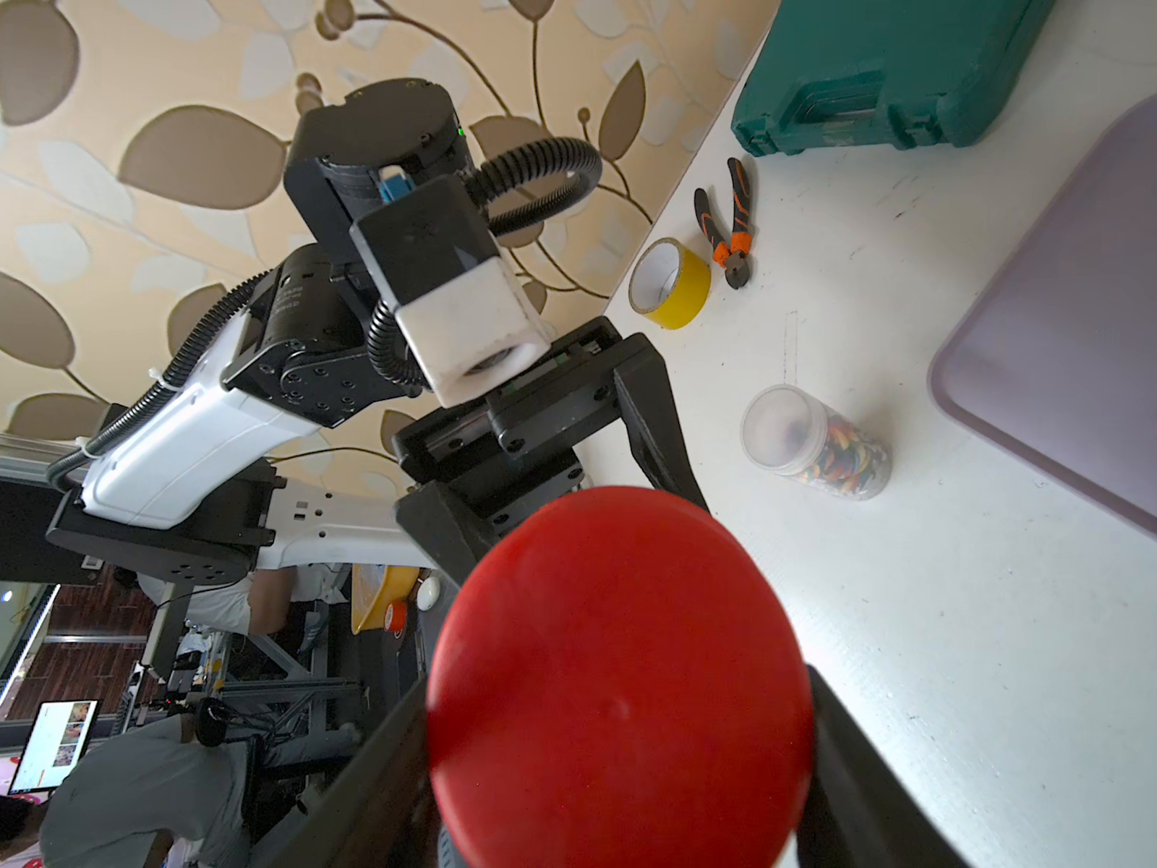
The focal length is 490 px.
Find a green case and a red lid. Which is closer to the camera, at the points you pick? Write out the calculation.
Green case: at (871, 70), depth ≈ 40.2 cm
Red lid: at (624, 730), depth ≈ 8.1 cm
Depths: 8.1 < 40.2
Closer: red lid
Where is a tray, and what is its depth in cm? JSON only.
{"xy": [1126, 317], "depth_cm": 28.7}
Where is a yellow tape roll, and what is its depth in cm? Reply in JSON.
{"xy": [668, 287], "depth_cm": 60.1}
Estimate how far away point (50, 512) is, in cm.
30.3
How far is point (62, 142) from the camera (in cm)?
48.3
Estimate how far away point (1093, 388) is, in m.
0.29
